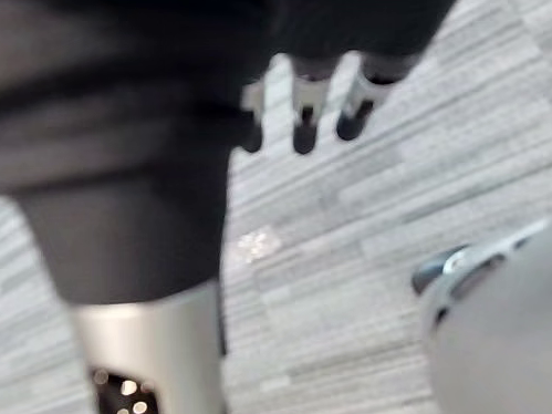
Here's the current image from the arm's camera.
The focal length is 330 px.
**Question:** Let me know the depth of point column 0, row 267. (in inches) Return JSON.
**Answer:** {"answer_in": 37.1}

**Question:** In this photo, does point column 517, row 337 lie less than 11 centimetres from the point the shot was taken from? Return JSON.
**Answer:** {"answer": false}

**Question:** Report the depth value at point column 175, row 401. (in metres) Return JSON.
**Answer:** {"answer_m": 0.058}

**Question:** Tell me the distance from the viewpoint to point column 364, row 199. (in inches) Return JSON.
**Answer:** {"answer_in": 23.2}

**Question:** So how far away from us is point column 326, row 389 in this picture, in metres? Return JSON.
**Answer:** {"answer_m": 0.565}

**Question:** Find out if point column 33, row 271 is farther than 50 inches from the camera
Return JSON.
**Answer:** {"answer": false}

